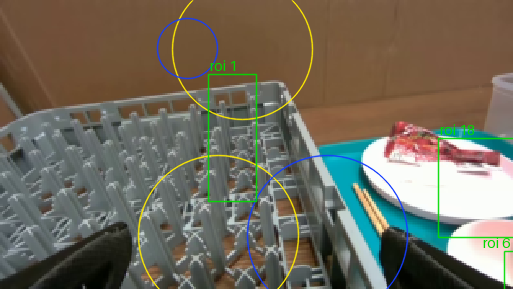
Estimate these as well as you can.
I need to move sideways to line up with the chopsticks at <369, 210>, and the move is 0.135 m right.
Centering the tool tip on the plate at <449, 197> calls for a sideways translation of 0.233 m right.
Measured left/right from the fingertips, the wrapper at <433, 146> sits 0.257 m right.
